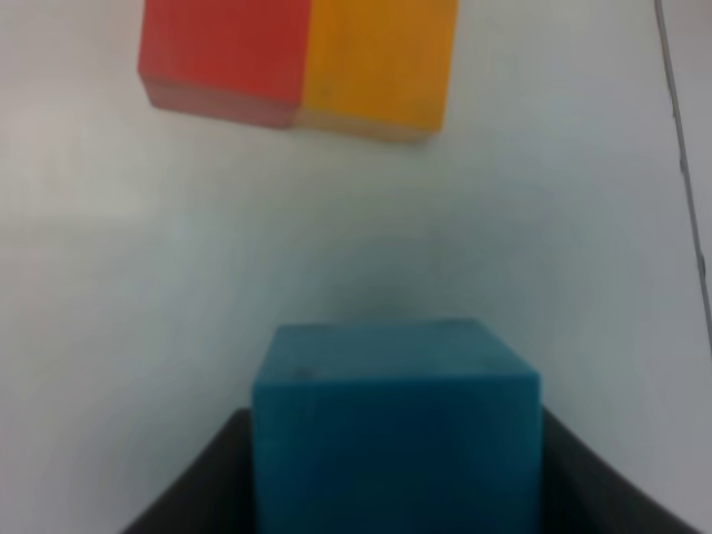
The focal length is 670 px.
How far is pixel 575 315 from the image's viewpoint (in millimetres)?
240

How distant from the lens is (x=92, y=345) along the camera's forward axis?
205 millimetres

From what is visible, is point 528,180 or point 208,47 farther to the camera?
point 528,180

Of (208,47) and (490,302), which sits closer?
(208,47)

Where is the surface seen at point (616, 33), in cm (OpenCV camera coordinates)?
(9.2, -8.3, 23.7)

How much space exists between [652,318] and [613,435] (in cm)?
4.5

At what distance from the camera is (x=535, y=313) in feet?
0.776

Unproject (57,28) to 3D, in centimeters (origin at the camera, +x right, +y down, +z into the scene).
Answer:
(-8.7, -7.1, 19.8)

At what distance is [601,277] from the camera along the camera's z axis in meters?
0.241

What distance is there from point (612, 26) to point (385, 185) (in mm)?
99

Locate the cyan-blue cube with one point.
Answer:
[397,429]

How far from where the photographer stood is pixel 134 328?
0.681 feet

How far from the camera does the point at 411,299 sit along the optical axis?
22.8cm

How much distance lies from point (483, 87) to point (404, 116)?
0.049m

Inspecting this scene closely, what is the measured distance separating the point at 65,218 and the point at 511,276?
146mm

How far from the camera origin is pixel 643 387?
24.6cm

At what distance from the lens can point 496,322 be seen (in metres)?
0.235
